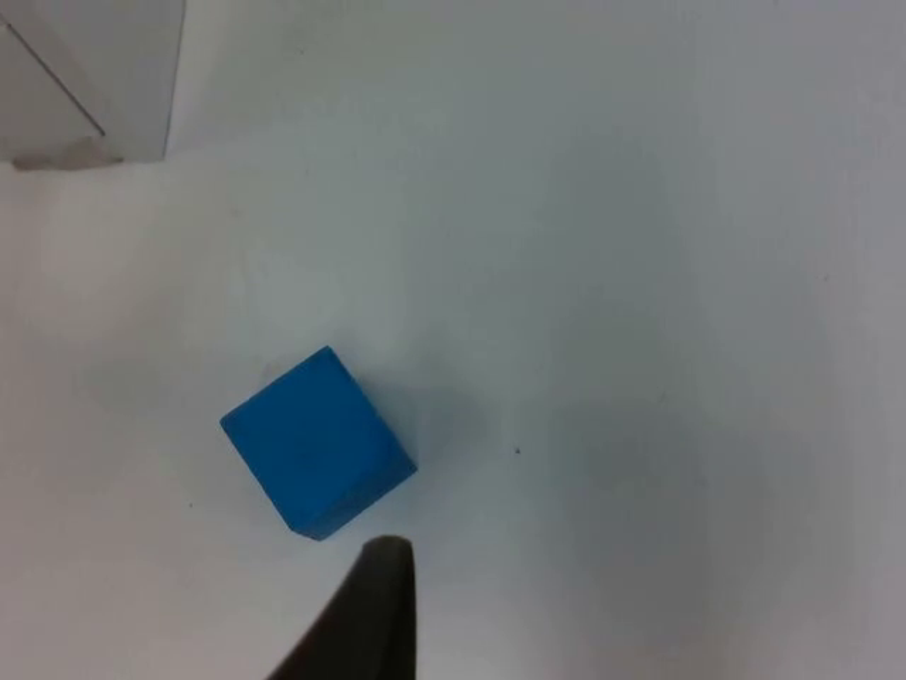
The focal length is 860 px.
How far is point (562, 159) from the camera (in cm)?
38.7
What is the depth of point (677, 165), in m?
0.383
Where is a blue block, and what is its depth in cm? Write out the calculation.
Position in the image: (313, 439)
Edges: (272, 382), (362, 510)
Size in pixels = sqrt((362 - 272)^2 + (510 - 382)^2) = 156 px
True size ≈ 6.0 cm
Depth = focal length * true size / size in pixels = 860 * 6.0 / 156 = 33.1 cm
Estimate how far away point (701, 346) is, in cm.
35.9
